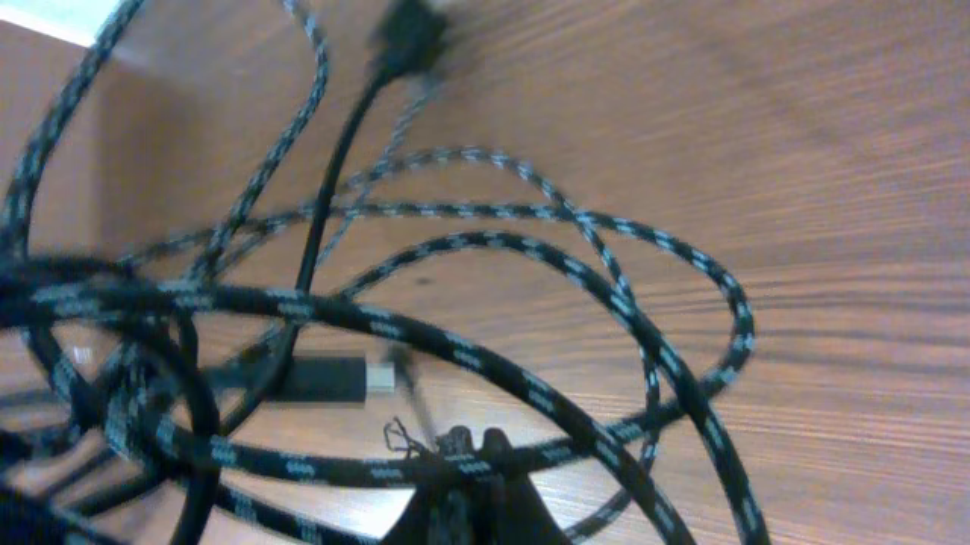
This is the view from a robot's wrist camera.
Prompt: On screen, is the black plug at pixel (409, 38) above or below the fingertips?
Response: Above

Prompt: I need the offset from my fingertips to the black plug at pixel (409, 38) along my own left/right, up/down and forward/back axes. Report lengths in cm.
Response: Left: 4.7cm, up: 7.7cm and forward: 27.7cm

